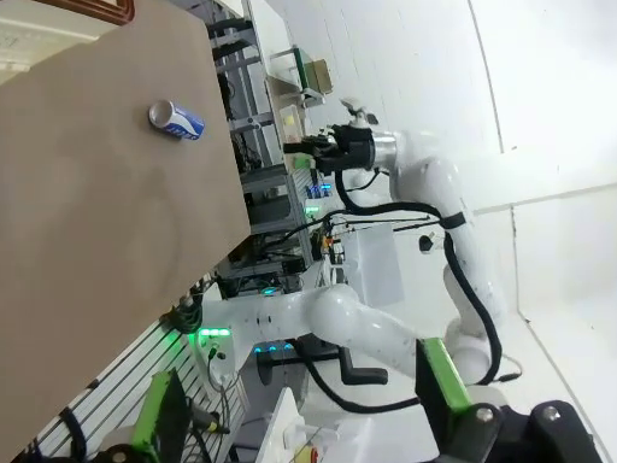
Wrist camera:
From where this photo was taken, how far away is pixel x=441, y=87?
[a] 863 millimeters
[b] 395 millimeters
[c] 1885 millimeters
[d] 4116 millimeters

d

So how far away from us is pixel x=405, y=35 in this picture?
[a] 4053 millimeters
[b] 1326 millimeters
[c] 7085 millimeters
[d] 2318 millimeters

a

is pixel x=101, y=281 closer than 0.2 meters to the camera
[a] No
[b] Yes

a

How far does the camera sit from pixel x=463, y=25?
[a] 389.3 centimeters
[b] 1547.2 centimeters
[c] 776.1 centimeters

a

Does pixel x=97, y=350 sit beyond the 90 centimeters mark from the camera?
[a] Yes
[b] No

b

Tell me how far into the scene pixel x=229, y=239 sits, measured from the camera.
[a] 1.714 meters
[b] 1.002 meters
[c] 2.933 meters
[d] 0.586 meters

b

